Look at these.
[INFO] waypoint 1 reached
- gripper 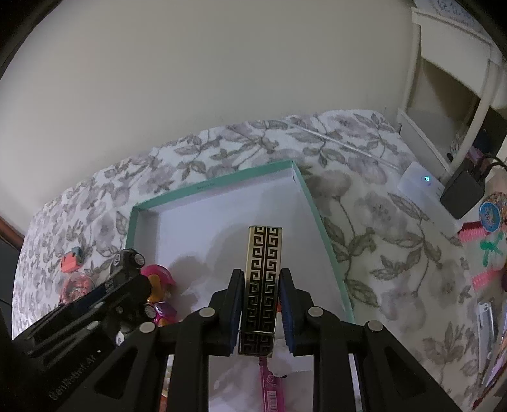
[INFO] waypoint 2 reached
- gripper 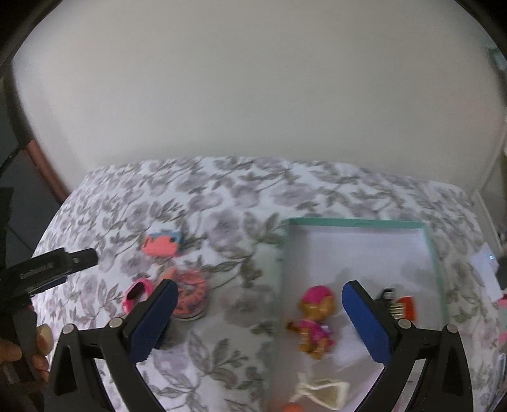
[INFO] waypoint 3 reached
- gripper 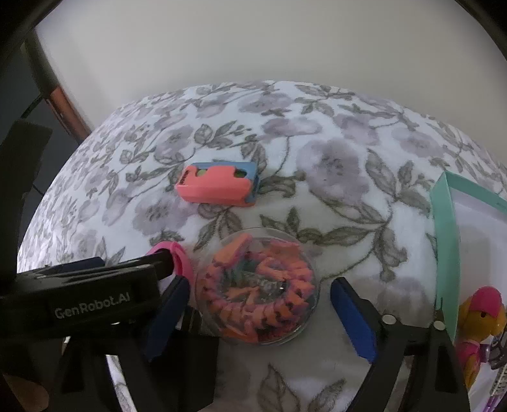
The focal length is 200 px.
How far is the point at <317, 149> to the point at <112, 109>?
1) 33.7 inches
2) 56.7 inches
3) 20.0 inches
1)
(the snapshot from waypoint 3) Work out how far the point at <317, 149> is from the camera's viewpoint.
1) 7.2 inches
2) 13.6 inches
1)
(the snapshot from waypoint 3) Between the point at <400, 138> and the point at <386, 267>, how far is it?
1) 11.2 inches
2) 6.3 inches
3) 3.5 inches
2)
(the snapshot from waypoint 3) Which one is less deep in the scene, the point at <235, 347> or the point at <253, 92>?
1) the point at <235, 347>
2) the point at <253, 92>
1)
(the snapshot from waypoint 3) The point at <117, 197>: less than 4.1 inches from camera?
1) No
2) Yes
1)
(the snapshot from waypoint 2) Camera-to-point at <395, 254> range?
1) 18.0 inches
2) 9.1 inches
2)
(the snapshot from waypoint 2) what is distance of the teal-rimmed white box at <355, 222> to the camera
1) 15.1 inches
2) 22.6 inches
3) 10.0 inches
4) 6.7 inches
3)
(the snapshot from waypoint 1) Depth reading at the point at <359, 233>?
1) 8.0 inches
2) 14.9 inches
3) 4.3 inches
1)
